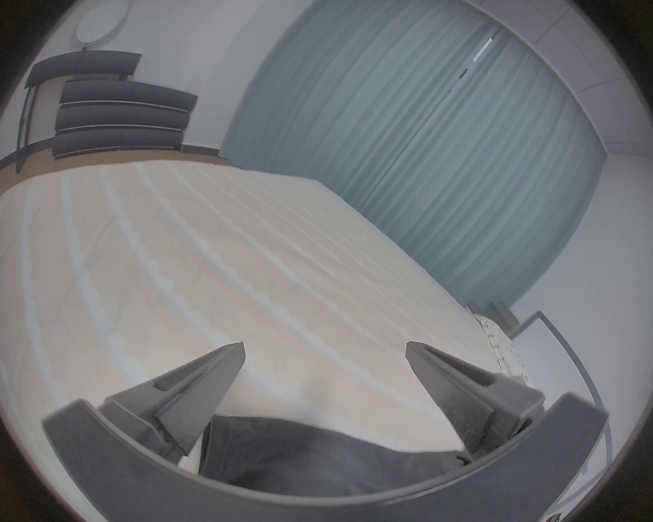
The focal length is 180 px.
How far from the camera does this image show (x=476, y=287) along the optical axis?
1.243m

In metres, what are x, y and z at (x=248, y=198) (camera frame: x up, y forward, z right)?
(0.149, 0.386, -0.184)

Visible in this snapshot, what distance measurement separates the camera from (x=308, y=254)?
0.353m

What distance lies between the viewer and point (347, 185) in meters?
1.320

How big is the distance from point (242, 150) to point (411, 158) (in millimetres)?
1574

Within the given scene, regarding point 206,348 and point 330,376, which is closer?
point 206,348

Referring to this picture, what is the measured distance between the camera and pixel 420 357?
75mm

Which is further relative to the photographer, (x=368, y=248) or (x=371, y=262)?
(x=368, y=248)

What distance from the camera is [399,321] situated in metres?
0.365

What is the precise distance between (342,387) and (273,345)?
95 mm

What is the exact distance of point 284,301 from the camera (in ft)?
0.755

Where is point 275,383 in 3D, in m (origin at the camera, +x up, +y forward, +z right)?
(-0.118, 0.146, -0.049)

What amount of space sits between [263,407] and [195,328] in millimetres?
96

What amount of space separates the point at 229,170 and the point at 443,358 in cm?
60.1

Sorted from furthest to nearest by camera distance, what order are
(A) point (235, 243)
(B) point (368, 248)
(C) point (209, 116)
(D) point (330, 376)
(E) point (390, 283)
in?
(C) point (209, 116) > (B) point (368, 248) > (E) point (390, 283) > (A) point (235, 243) > (D) point (330, 376)

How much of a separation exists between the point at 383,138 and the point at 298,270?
130.9cm

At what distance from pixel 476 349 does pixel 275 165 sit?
1898 mm

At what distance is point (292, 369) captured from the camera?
0.547ft

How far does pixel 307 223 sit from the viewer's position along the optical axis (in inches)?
18.76

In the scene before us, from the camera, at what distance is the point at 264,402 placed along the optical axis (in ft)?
0.414

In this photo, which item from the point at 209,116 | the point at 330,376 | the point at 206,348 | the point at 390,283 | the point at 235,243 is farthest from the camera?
the point at 209,116

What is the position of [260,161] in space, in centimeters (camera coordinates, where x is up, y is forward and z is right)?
(94.8, 149.4, -62.4)

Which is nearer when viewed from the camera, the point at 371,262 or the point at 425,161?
the point at 371,262
